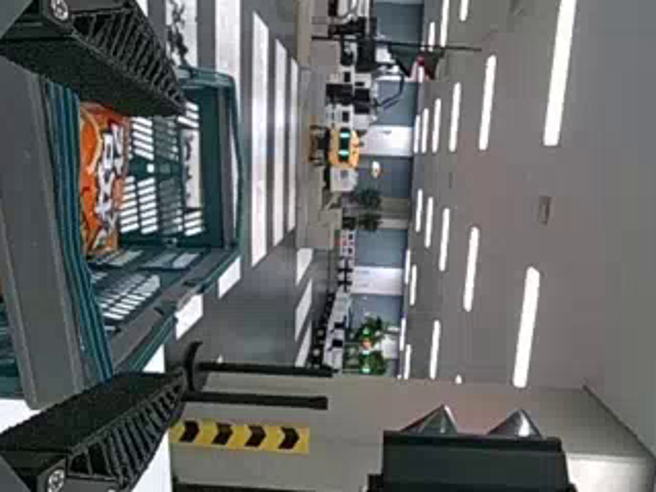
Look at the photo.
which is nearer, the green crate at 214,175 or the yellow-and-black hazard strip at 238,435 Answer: The green crate is closest.
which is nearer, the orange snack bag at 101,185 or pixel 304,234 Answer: The orange snack bag at 101,185 is closest.
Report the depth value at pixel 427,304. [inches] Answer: Roughly 391.9in from the viewpoint.
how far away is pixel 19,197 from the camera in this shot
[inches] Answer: Close to 9.1in.
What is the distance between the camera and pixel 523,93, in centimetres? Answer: It's 469.1cm away.
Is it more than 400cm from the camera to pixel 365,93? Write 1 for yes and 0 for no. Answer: 1
